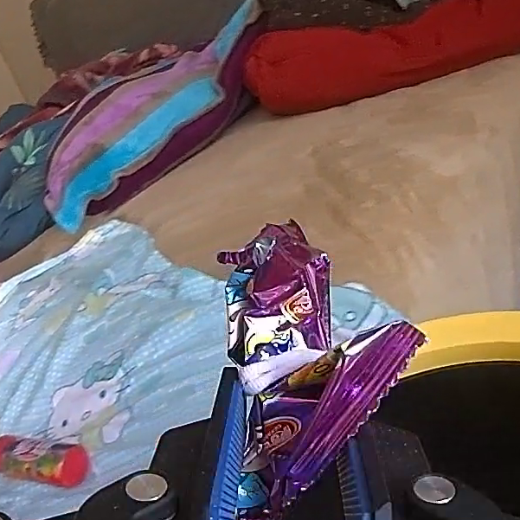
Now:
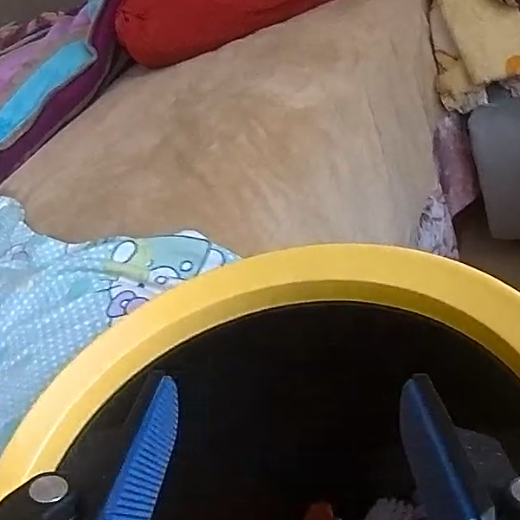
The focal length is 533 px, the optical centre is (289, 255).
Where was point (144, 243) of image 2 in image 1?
hidden
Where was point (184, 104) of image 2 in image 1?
[325, 157]
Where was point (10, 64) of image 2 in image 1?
[137, 92]
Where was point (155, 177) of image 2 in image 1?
[307, 226]
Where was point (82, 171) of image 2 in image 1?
[219, 210]
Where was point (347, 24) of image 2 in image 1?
[480, 96]
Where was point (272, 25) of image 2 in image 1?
[404, 88]
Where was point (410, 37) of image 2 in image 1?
out of view
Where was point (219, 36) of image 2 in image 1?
[351, 93]
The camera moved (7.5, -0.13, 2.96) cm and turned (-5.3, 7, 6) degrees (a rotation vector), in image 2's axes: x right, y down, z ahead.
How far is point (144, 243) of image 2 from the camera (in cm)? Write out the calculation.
In image 1: hidden, so can't triangulate
Depth ~ 38.4 cm
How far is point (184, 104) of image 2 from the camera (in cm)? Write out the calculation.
In image 1: (325, 157)
Lens distortion: too large to triangulate
Depth ~ 62.0 cm
